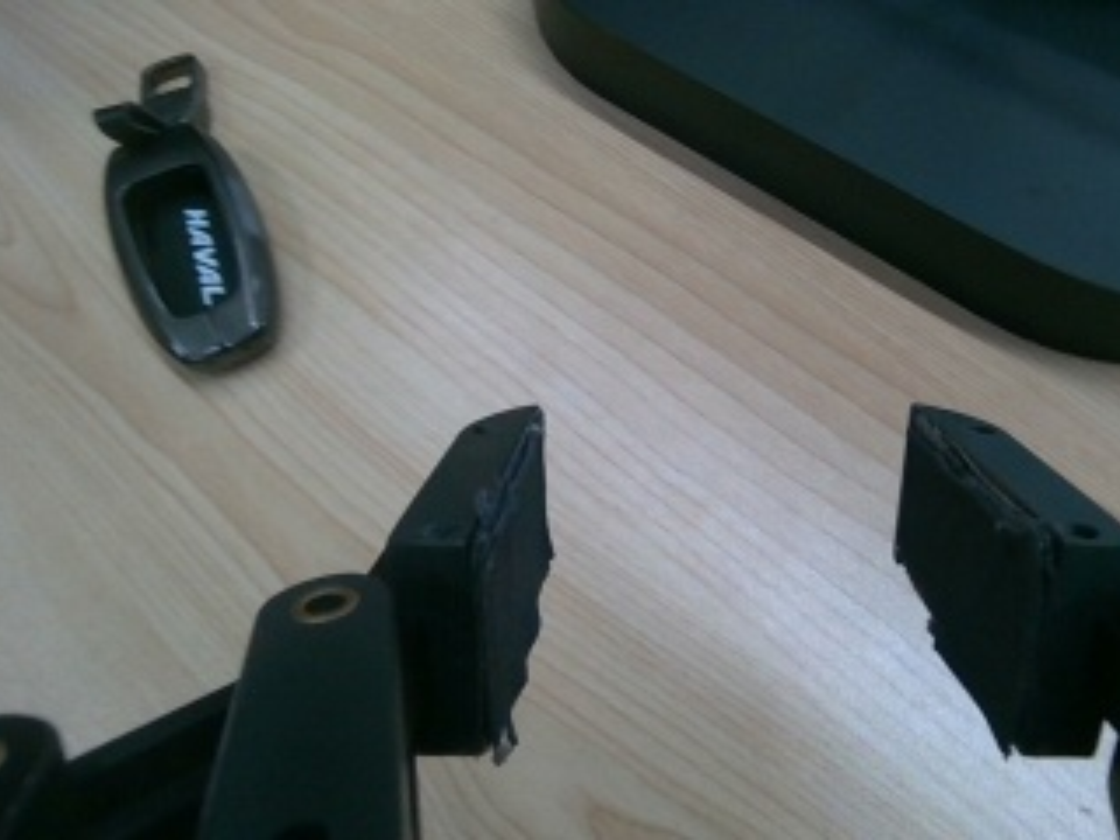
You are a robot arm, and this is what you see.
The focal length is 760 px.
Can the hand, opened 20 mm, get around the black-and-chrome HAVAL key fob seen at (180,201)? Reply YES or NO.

NO.

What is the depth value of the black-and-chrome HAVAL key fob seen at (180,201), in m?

The camera is 0.233 m from the black-and-chrome HAVAL key fob seen at (180,201).

